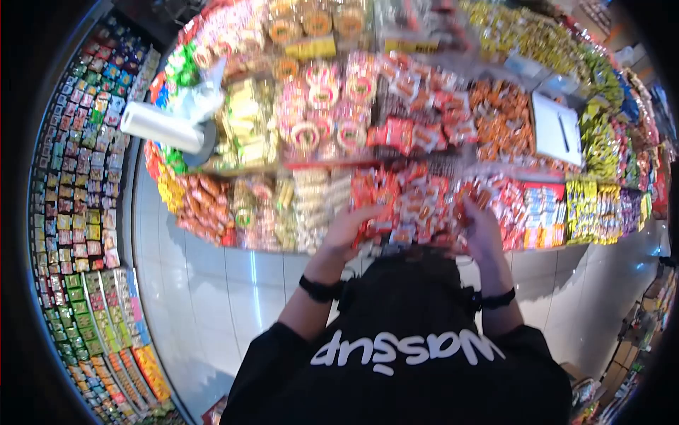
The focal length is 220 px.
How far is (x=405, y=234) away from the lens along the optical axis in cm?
63.8

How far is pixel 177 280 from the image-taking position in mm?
1650

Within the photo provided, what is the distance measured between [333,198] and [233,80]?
53.3cm

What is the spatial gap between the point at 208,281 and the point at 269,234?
4.622 feet

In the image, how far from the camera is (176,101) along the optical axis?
477mm

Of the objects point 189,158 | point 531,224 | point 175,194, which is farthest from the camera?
point 175,194

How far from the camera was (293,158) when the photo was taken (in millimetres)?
614

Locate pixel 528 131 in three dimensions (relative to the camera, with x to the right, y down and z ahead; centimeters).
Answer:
(55.6, -25.3, 49.3)

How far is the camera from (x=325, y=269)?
35.1 cm

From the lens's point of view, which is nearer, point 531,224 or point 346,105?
point 346,105

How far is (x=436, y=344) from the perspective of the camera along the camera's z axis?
0.770ft

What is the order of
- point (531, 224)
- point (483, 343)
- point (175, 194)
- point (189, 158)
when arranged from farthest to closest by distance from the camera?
point (175, 194) → point (531, 224) → point (189, 158) → point (483, 343)

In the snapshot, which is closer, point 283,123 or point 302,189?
point 283,123

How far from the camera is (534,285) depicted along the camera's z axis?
52.19 inches

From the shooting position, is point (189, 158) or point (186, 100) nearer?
point (186, 100)

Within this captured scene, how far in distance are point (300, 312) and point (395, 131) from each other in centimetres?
45.6

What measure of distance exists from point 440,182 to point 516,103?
0.39m

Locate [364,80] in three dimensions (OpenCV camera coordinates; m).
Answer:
(0.028, -0.336, 0.487)

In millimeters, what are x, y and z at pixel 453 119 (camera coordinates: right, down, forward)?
(266, -244, 504)

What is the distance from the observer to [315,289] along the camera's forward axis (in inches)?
13.92

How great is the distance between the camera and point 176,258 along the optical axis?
1.68 metres

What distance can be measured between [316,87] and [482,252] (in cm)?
55.4

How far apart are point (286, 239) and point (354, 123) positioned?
0.48 m
